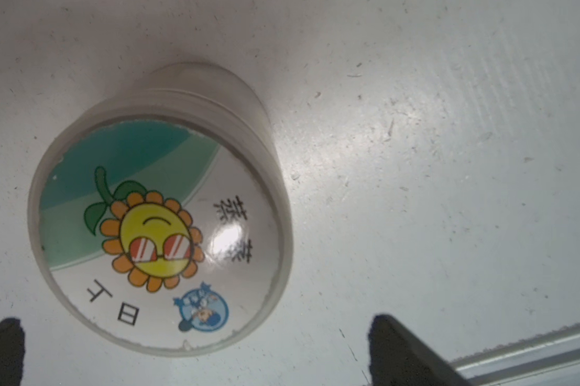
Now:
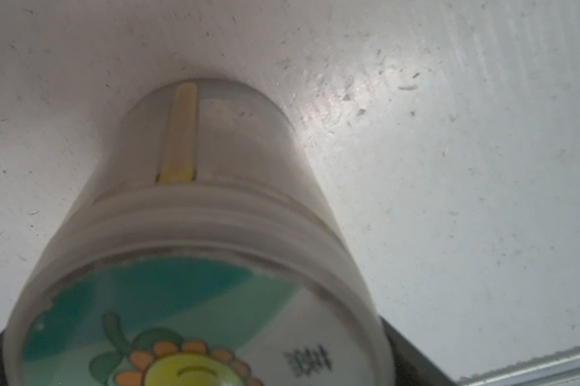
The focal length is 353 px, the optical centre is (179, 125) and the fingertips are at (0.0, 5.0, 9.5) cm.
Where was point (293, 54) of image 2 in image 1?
[261, 45]
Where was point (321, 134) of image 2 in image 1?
[287, 113]
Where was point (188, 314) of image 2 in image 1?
[150, 169]
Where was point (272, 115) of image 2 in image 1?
[241, 87]
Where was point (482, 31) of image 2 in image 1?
[408, 30]
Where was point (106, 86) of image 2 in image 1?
[118, 68]
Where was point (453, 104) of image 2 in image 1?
[393, 90]
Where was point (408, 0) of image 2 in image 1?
[347, 4]
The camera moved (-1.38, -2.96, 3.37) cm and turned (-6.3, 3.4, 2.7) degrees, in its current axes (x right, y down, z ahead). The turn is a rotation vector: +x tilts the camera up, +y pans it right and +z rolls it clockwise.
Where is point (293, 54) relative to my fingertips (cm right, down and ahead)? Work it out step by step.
In image 1: (261, 45)
Lens distortion: small
With the camera's turn undone = (261, 45) rotated by (6.3, -3.4, -2.7) degrees = (237, 1)
Disparity in x = 237 − 293 = -56 px
Pixels from centre = 237 − 179 = 58 px
Depth = (focal length × move right − pixels from centre × move ahead) ÷ disparity = (353 × (-1.38) − 58 × 3.37) ÷ (-56) = (-487.14 − 195.46) ÷ (-56) = -682.6 ÷ (-56) = 12.2 cm
Right of the camera ≈ 3.9 cm
Down from the camera ≈ -2.3 cm
Offset = (right, down, depth) − fingertips = (3.9, -2.3, 12.2) − (0.0, 5.0, 9.5) = (3.9, -7.3, 2.7) cm
Would the fingertips close on that exact spot? no
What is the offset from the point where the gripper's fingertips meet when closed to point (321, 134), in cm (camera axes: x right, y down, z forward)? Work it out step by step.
In image 1: (287, 113)
Lens distortion: small
With the camera's turn undone = (287, 113) rotated by (6.3, -3.4, -2.7) degrees = (264, 70)
Disparity in y = 70 − 134 = -64 px
Pixels from centre = 70 − 125 = -55 px
Depth = (focal length × move down − pixels from centre × move ahead) ÷ disparity = (353 × (-2.96) − (-55) × 3.37) ÷ (-64) = (-1044.88 − (-185.35)) ÷ (-64) = -859.53 ÷ (-64) = 13.4 cm
Right of the camera = (x − centre x) × depth ÷ focal length = (321 − 179) × 13.4 ÷ 353 = 5.4 cm
Down from the camera = (y − centre y) × depth ÷ focal length = (134 − 125) × 13.4 ÷ 353 = 0.3 cm
Offset = (right, down, depth) − fingertips = (5.4, 0.3, 13.4) − (0.0, 5.0, 9.5) = (5.4, -4.7, 3.9) cm
Would the fingertips close on that exact spot? no
